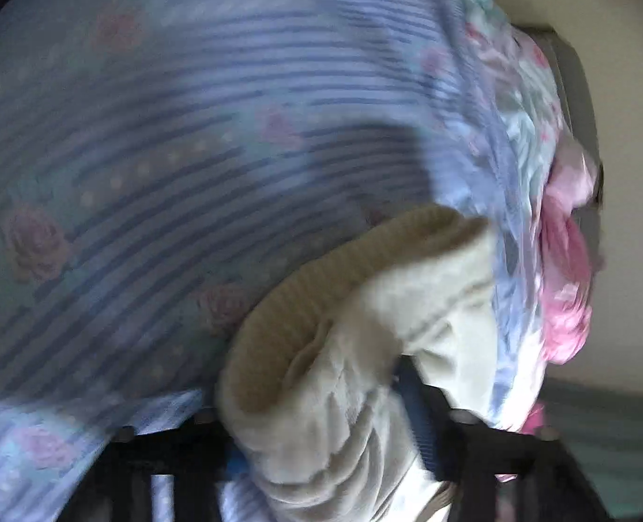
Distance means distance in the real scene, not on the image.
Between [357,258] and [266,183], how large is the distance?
0.043m

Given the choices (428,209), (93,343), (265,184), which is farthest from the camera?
(428,209)

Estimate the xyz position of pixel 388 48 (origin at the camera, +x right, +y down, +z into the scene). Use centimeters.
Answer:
(3.2, -11.0, 11.6)

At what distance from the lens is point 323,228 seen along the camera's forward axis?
106mm

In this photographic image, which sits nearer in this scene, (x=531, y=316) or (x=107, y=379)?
(x=107, y=379)

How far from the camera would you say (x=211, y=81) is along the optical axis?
0.070 meters

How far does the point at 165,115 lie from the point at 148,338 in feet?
0.201

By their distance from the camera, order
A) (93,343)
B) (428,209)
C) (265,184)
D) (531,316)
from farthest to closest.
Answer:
(531,316) → (428,209) → (265,184) → (93,343)

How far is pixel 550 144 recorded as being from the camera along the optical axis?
46.2cm

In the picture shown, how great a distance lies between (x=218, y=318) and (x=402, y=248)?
73mm

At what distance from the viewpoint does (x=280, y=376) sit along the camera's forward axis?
0.246 feet

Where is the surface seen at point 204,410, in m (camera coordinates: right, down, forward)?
(-0.037, 0.046, 0.076)

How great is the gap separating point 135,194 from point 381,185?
96mm

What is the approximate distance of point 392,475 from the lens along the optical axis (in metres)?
0.093

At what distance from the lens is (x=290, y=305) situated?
0.091 meters

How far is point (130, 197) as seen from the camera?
2.41 inches

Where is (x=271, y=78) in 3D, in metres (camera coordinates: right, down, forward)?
(-0.017, -0.063, 0.083)

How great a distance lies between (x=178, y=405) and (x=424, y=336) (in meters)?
0.096

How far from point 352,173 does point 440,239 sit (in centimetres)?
4.4

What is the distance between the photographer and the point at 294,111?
3.59 inches

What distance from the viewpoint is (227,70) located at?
0.238 ft

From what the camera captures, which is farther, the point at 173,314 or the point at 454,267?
the point at 454,267
